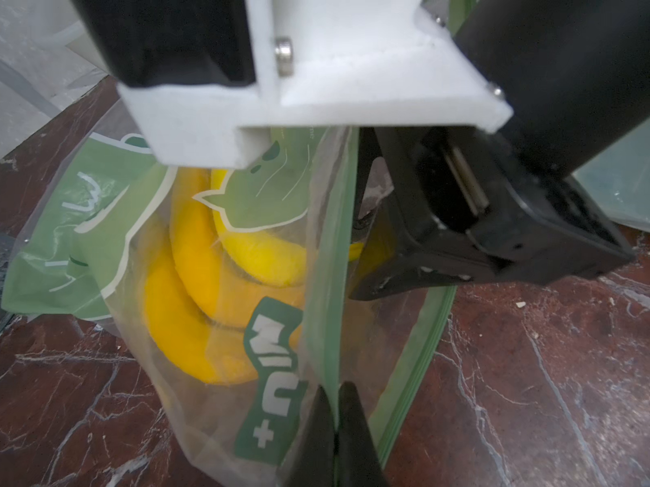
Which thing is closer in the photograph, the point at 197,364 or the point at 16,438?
the point at 197,364

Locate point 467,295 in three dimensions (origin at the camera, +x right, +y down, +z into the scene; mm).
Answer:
(90, 30, 167)

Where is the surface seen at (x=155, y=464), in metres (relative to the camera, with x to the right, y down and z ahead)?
(-0.112, 0.137, 0.188)

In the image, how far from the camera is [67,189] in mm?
193

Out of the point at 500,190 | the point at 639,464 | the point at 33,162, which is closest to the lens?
the point at 500,190

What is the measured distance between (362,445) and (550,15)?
4.10 inches

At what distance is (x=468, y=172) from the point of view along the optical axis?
2.65 inches

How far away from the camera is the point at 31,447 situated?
221 millimetres

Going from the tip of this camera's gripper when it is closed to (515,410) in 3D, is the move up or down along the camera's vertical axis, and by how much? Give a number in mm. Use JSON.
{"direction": "down", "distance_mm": 33}

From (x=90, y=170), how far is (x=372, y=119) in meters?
0.22

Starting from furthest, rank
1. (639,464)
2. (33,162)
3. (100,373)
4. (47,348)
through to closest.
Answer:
(33,162)
(47,348)
(100,373)
(639,464)

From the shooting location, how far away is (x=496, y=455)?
136 millimetres

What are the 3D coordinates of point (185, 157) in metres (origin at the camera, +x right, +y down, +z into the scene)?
(-0.034, -0.020, 0.069)

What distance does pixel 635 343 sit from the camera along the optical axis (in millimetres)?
135

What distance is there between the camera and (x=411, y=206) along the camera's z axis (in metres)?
0.08

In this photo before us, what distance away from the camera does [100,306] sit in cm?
18.4

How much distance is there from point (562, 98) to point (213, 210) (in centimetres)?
18.0

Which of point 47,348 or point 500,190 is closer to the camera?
point 500,190

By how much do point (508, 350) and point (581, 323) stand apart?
0.04 m

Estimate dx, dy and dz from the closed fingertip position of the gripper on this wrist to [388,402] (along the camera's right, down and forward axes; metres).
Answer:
(0.032, 0.037, 0.063)

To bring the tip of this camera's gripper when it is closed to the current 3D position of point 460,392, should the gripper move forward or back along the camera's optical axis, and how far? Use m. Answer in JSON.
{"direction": "forward", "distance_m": 0.055}

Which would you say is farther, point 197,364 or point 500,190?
point 197,364

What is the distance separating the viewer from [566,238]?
0.201ft

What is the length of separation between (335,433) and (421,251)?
5.3 cm

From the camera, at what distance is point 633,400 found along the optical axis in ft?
0.42

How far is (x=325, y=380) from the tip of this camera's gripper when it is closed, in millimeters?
12

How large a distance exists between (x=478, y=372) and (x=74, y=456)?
11.19 inches
